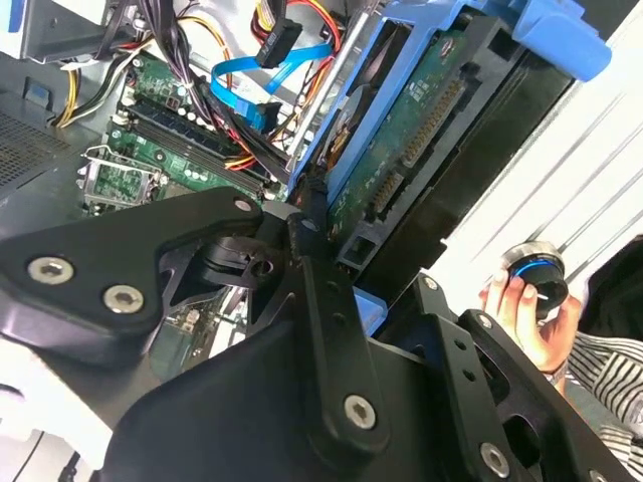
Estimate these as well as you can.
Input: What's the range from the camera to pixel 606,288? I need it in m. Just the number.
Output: 0.674
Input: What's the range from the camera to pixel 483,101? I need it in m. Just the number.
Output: 0.095
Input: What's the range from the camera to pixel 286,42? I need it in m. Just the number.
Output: 0.186
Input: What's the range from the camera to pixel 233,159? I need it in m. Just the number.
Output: 0.318
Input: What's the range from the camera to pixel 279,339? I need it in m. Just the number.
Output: 0.078
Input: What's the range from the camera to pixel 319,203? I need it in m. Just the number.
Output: 0.140
